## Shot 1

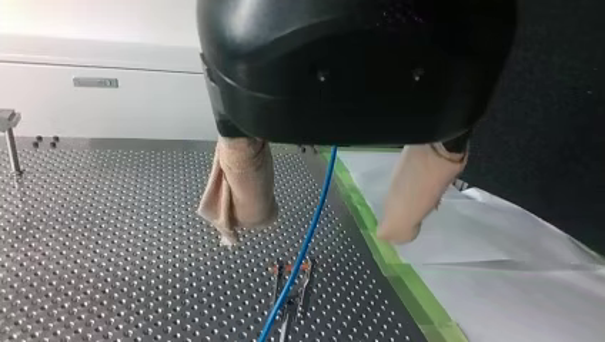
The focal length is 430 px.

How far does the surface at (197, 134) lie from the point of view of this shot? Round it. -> About 138 centimetres.
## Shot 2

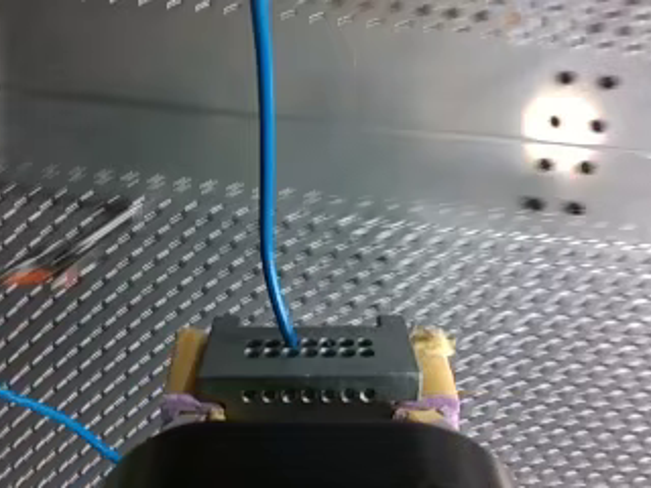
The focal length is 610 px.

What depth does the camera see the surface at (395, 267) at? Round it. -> About 48 centimetres.
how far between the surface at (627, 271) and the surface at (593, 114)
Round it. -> About 13 centimetres.
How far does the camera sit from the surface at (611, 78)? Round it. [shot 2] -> About 44 centimetres.
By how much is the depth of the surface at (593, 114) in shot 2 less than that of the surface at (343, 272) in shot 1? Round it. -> 16 centimetres.
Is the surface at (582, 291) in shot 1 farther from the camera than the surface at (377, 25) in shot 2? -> Yes.
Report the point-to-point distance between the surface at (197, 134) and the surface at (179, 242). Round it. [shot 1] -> About 82 centimetres.
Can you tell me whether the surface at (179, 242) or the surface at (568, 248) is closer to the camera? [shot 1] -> The surface at (179, 242).
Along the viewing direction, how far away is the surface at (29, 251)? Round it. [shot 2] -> About 48 centimetres.
